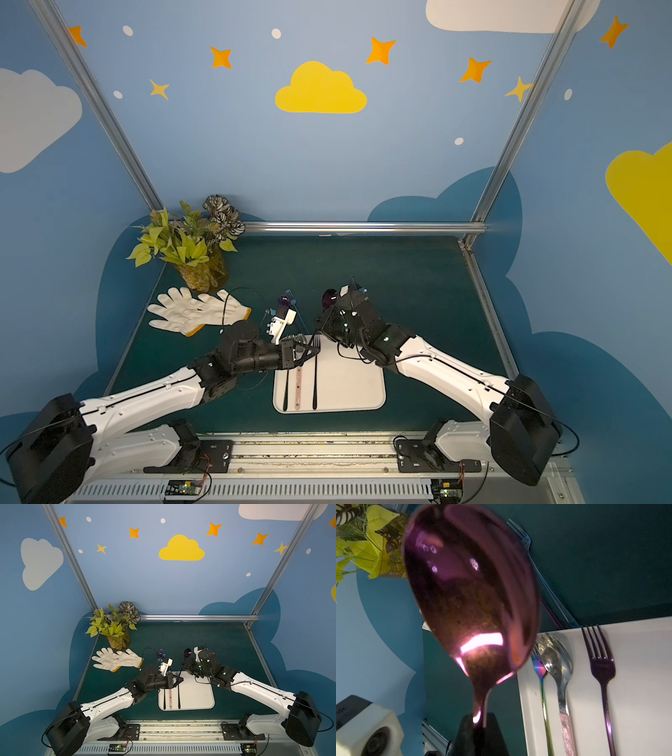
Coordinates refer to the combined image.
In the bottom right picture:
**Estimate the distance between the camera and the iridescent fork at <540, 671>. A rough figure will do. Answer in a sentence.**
I'd say 0.28 meters.

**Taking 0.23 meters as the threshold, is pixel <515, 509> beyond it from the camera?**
Yes

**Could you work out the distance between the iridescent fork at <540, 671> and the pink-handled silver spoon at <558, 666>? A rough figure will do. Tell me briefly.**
Best guess: 0.04 meters.

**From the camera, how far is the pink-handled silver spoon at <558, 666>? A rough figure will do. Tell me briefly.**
About 0.25 meters from the camera.

